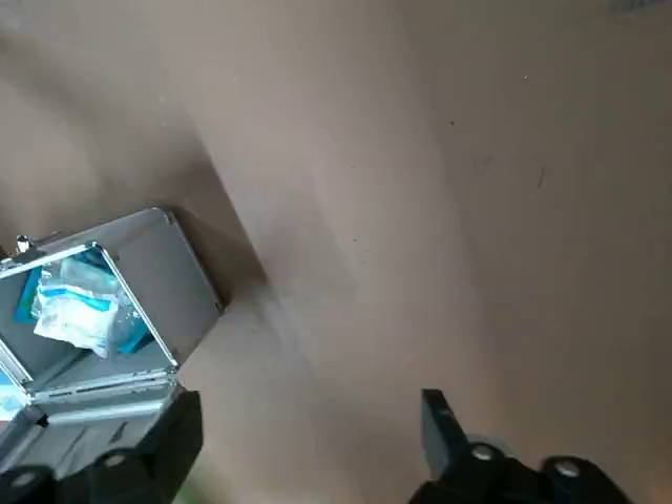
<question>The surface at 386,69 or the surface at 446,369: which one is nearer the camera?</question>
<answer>surface at 386,69</answer>
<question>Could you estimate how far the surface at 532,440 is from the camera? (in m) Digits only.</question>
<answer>0.521</answer>
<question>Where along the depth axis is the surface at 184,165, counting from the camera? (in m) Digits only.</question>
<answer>0.453</answer>
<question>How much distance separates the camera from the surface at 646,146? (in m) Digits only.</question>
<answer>0.349</answer>
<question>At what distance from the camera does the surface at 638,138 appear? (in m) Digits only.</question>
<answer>0.347</answer>
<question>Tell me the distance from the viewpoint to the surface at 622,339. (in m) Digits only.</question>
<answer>0.433</answer>
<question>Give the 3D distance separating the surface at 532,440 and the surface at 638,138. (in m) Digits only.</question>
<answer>0.383</answer>
